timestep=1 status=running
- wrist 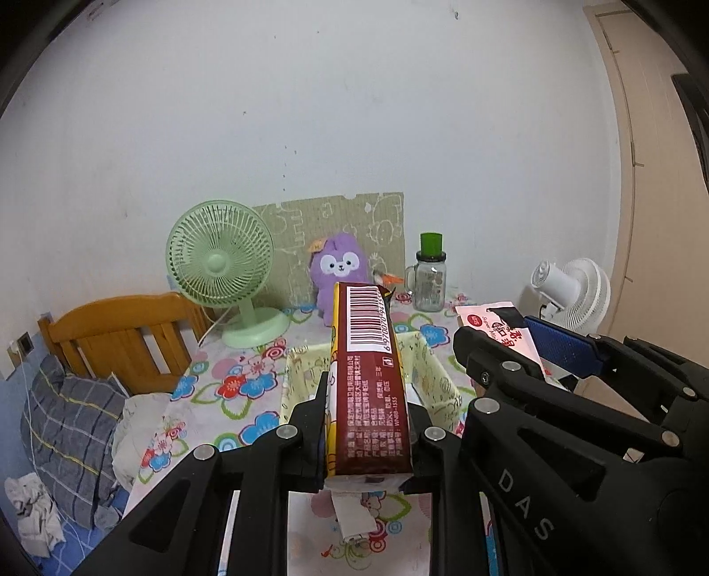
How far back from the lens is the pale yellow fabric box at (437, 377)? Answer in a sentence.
The distance between the lens and the pale yellow fabric box at (437, 377) is 321 mm.
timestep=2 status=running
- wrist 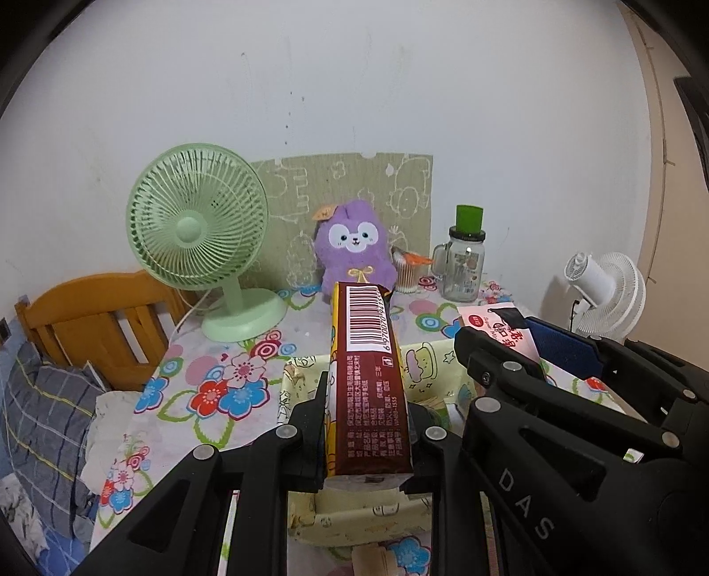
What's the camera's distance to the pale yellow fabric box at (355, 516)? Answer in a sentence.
The distance from the camera to the pale yellow fabric box at (355, 516) is 121 mm.
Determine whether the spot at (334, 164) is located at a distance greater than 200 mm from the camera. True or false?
True
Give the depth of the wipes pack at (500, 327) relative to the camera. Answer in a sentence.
The camera is separated from the wipes pack at (500, 327) by 130 mm.
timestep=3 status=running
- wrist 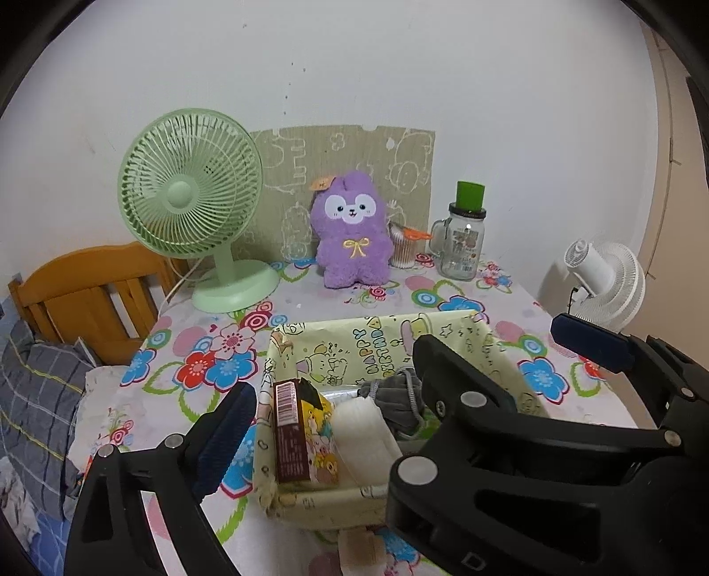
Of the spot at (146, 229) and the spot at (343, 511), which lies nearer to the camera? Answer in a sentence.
Between the spot at (146, 229) and the spot at (343, 511), the one more in the foreground is the spot at (343, 511).
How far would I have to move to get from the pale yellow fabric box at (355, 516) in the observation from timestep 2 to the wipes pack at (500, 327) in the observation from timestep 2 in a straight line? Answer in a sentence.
The wipes pack at (500, 327) in the observation from timestep 2 lies at a distance from the pale yellow fabric box at (355, 516) in the observation from timestep 2 of about 131 mm.
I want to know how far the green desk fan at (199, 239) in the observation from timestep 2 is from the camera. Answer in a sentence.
The green desk fan at (199, 239) in the observation from timestep 2 has a depth from the camera of 302 mm.
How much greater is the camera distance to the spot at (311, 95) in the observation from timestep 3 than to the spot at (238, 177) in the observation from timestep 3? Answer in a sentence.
The distance from the camera to the spot at (311, 95) in the observation from timestep 3 exceeds that to the spot at (238, 177) in the observation from timestep 3 by 101 mm.
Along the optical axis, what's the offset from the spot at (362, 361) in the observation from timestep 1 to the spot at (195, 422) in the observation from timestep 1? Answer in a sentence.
The depth gap between the spot at (362, 361) in the observation from timestep 1 and the farther spot at (195, 422) in the observation from timestep 1 is 287 mm.
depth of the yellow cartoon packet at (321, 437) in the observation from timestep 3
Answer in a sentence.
The yellow cartoon packet at (321, 437) in the observation from timestep 3 sits 169 mm from the camera.
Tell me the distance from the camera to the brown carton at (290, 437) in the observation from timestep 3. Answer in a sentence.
The brown carton at (290, 437) in the observation from timestep 3 lies at roughly 149 mm from the camera.
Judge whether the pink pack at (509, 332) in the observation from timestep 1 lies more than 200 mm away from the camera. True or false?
False
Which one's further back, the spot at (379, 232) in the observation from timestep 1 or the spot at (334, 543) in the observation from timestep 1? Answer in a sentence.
Given the spot at (379, 232) in the observation from timestep 1 and the spot at (334, 543) in the observation from timestep 1, the farther one from the lens is the spot at (379, 232) in the observation from timestep 1.
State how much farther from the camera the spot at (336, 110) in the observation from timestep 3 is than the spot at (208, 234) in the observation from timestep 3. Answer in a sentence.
The depth of the spot at (336, 110) in the observation from timestep 3 exceeds that of the spot at (208, 234) in the observation from timestep 3 by 99 mm.
